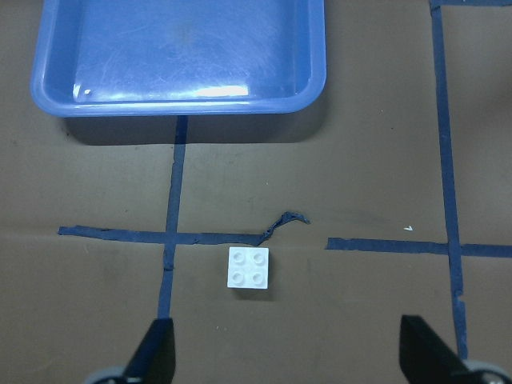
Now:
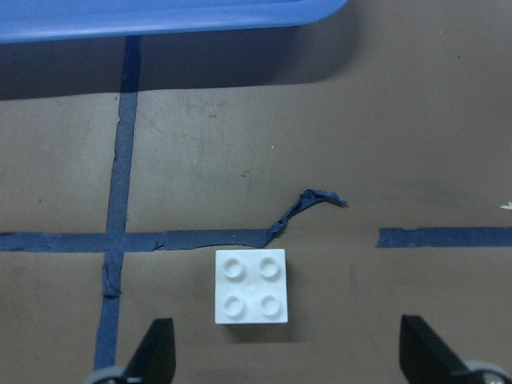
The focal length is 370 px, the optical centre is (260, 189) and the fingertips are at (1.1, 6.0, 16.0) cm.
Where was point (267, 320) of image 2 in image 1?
[255, 287]
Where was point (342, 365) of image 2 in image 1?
[298, 315]
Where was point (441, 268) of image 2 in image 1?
[362, 263]
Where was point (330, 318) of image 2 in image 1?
[293, 288]
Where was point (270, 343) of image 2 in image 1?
[257, 300]
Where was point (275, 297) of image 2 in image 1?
[261, 274]
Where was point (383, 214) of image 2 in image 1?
[331, 229]
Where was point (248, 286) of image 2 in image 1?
[246, 268]
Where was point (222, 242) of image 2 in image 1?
[233, 241]
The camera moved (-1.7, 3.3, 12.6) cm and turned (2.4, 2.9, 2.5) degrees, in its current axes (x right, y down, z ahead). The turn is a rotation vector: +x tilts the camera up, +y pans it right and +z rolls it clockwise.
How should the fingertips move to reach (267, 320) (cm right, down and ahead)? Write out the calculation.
Same point in image 1: (255, 287)
Lens distortion: small
Corrected for the turn = (255, 287) rotated by (-2.4, -2.9, -2.5) degrees = (241, 305)
Parallax in x = 241 - 267 = -26 px
Pixels from centre = 241 - 260 = -19 px
Depth = (focal length × move right - pixels from centre × move ahead) / parallax = (370 × (-1.7) - (-19) × 12.6) / (-26) = (-629 - (-239.4)) / (-26) = -389.6 / (-26) = 15.0 cm
Right of the camera = (x - centre x) × depth / focal length = (267 - 260) × 15.0 / 370 = 0.3 cm
Down from the camera = (y - centre y) × depth / focal length = (320 - 189) × 15.0 / 370 = 5.3 cm
Offset = (right, down, depth) - fingertips = (0.3, 5.3, 15.0) - (1.1, 6.0, 16.0) = (-0.8, -0.7, -1.0) cm
Between the fingers? yes
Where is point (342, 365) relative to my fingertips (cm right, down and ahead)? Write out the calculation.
Same point in image 1: (298, 315)
Lens distortion: small
Corrected for the turn = (298, 315) rotated by (-2.4, -2.9, -2.5) degrees = (285, 331)
Parallax in x = 285 - 342 = -57 px
Pixels from centre = 285 - 260 = 25 px
Depth = (focal length × move right - pixels from centre × move ahead) / parallax = (370 × (-1.7) - 25 × 12.6) / (-57) = (-629 - 315) / (-57) = -944 / (-57) = 16.6 cm
Right of the camera = (x - centre x) × depth / focal length = (342 - 260) × 16.6 / 370 = 3.7 cm
Down from the camera = (y - centre y) × depth / focal length = (365 - 189) × 16.6 / 370 = 7.9 cm
Offset = (right, down, depth) - fingertips = (3.7, 7.9, 16.6) - (1.1, 6.0, 16.0) = (2.6, 1.9, 0.6) cm
Between the fingers? no
